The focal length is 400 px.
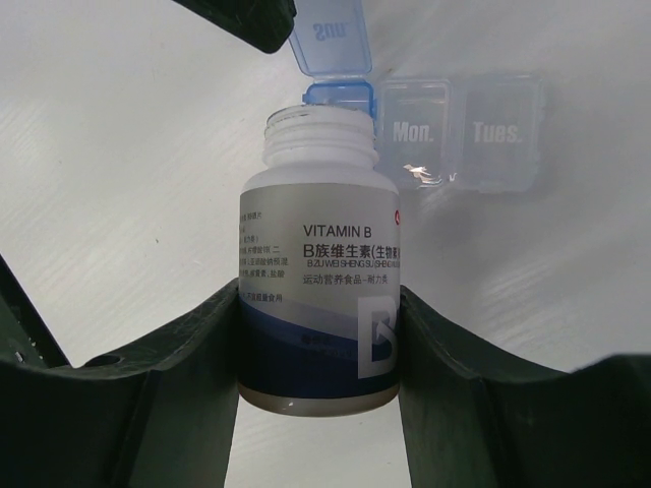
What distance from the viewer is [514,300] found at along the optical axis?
166 mm

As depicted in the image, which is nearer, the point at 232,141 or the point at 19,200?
the point at 232,141

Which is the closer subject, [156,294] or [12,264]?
[156,294]

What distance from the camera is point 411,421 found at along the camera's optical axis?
108 mm

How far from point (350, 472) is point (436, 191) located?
149 millimetres

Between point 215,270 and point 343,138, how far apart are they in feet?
0.402

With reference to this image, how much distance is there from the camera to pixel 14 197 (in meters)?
0.243

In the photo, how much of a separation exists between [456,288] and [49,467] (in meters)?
0.153

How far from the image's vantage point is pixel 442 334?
0.306 feet

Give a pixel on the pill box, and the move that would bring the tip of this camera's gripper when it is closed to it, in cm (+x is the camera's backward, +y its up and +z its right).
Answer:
[463,132], offset (0.8, 5.7, 5.1)

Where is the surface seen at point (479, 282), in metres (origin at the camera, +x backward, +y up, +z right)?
(-0.169, -0.016, 0.065)

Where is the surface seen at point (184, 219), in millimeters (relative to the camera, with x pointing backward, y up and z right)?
(-208, 13, -75)

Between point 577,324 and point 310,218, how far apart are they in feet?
0.418

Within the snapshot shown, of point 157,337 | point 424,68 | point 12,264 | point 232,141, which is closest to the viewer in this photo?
point 157,337

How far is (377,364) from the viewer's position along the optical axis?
0.346 ft

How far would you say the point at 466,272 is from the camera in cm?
17.0

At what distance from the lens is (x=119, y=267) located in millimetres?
227

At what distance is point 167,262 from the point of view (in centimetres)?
21.6
